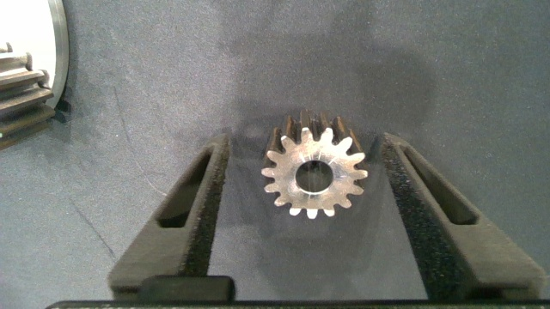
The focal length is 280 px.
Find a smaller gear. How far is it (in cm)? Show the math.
Pixel: (314, 153)
Opposite edges: (266, 155), (365, 176)
Apparent size = √((365 − 266)² + (176 − 155)²) = 101 px
Actual size ≈ 4.0 cm
Distance from the camera = focal length × actual size ÷ apparent size = 280 × 4.0 ÷ 101 = 11.1 cm
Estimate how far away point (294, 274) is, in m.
0.171
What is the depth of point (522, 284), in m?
0.062
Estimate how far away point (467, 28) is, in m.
0.107
